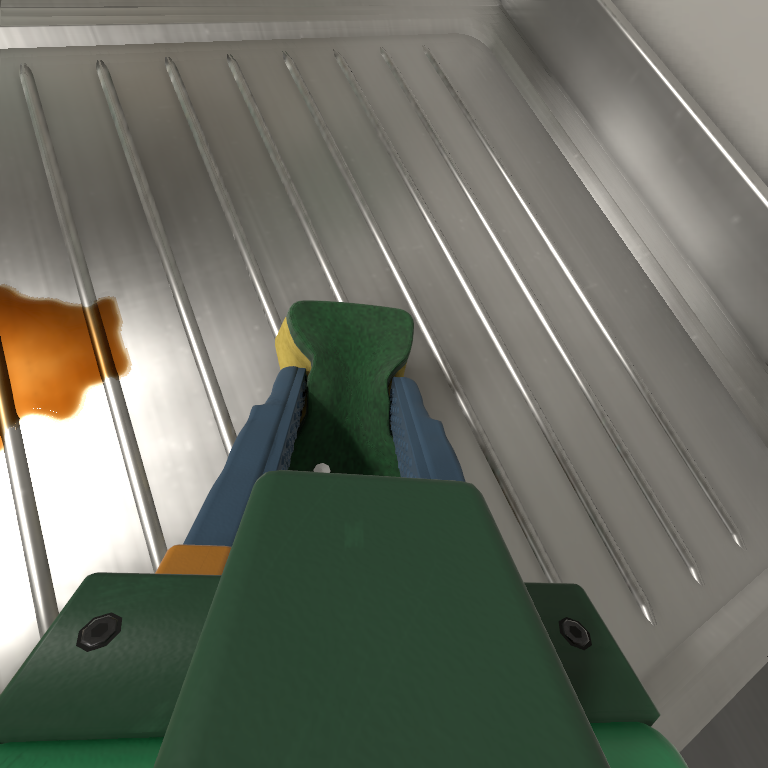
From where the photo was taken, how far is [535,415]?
238 millimetres

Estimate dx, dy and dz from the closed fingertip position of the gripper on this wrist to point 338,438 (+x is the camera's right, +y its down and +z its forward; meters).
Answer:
(-0.003, 0.020, -0.017)

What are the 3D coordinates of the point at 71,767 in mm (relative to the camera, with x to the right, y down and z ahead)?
(-31, 38, 36)

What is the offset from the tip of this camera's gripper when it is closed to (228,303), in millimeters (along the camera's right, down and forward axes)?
(-77, -51, 53)

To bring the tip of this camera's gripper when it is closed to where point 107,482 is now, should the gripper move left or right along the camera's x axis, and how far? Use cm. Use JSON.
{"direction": "left", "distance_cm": 11.8}

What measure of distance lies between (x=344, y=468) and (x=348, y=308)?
74 millimetres

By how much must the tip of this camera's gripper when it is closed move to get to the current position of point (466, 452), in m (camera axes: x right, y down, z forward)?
(0.066, 0.039, 0.053)

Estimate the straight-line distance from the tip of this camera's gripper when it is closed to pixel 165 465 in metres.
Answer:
0.103

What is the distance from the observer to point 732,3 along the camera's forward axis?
0.254 m

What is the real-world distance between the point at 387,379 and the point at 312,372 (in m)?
0.033

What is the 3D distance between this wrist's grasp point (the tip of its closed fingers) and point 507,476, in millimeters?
117

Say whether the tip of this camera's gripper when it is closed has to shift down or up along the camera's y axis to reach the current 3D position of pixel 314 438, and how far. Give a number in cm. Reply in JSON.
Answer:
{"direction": "down", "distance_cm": 2.0}

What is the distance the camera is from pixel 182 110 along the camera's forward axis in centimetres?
26.2

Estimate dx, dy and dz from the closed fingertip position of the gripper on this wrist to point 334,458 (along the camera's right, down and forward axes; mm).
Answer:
(-4, 28, -20)

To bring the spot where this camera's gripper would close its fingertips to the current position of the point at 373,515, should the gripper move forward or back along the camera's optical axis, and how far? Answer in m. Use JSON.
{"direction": "back", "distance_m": 0.125}

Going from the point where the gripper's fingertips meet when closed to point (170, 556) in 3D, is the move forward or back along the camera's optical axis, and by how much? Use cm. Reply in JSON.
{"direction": "back", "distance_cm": 10.1}

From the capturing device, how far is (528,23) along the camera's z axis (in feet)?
1.206

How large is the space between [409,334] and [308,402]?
0.060 metres

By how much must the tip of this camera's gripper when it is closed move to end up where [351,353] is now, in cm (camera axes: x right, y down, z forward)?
(0.2, -1.6, -0.2)

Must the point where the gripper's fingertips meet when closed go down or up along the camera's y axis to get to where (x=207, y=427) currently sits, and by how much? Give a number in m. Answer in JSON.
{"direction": "down", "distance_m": 0.021}
